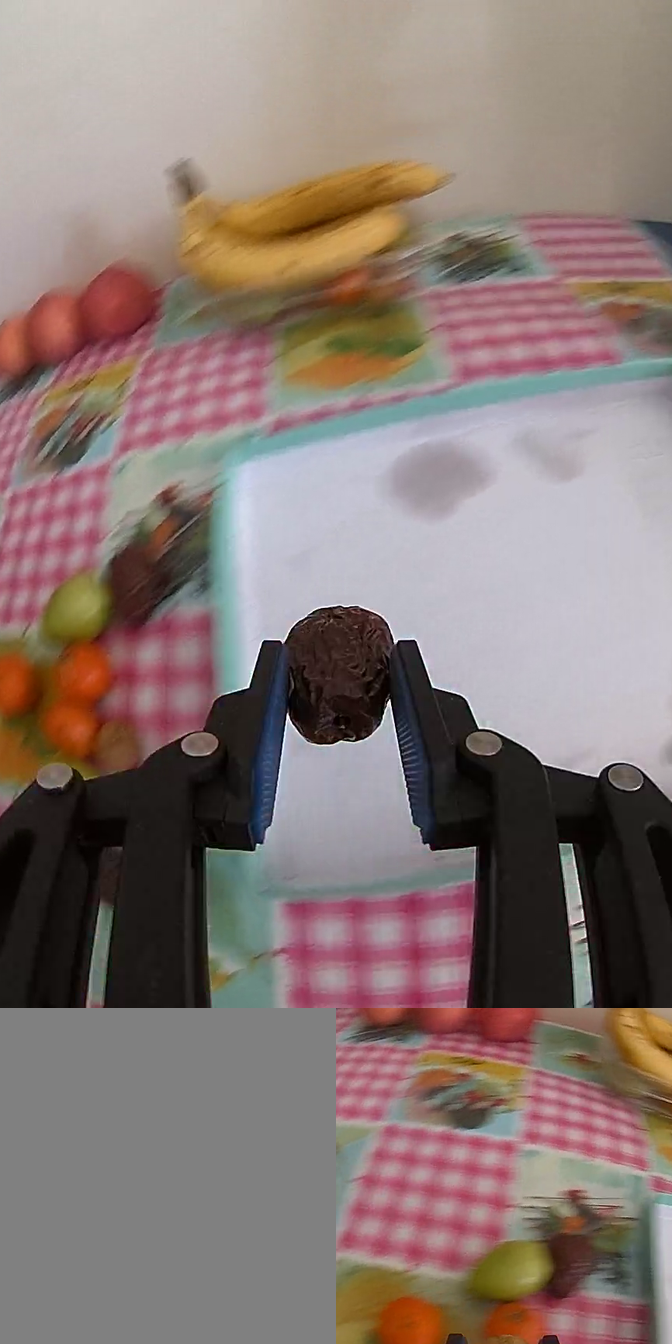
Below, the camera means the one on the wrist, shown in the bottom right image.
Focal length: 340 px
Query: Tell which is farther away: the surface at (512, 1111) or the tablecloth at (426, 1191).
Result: The surface at (512, 1111)
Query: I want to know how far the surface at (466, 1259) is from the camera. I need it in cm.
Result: 23.3 cm
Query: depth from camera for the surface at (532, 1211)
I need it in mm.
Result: 263 mm
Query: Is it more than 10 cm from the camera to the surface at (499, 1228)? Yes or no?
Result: Yes
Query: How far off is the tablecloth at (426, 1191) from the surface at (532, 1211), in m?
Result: 0.083 m
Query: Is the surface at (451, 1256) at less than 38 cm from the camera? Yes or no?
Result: Yes
